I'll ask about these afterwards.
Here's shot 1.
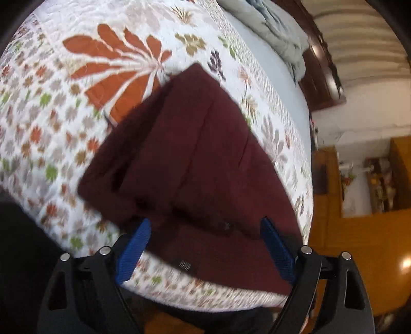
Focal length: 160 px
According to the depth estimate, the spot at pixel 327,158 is one hundred seventy-seven centimetres from the camera.
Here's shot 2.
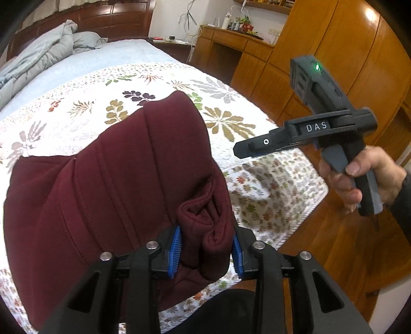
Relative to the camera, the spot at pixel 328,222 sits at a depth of one hundred nine centimetres.
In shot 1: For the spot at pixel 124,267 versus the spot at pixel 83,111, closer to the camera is the spot at pixel 124,267.
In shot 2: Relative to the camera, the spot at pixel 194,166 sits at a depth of ten centimetres.
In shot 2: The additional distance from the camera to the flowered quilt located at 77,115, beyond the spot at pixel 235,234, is seventeen centimetres.
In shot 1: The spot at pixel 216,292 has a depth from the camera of twenty-one centimetres.
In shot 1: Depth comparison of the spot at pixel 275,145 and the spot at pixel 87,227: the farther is the spot at pixel 275,145.
